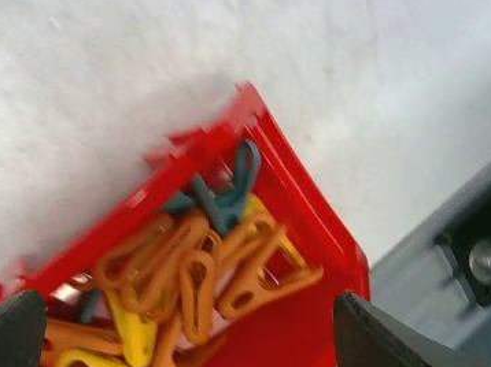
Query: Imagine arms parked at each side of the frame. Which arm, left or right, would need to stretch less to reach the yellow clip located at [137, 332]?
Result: Left
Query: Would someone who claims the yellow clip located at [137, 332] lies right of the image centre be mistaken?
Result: Yes
